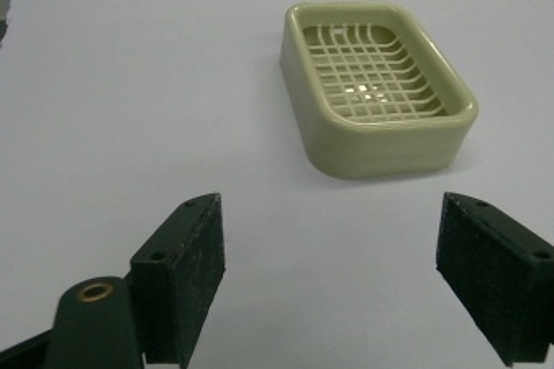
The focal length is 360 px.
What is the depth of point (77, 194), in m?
0.167
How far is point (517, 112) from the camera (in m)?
0.230
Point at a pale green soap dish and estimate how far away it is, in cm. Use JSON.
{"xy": [382, 100], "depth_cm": 20.6}
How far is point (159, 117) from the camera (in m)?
0.201
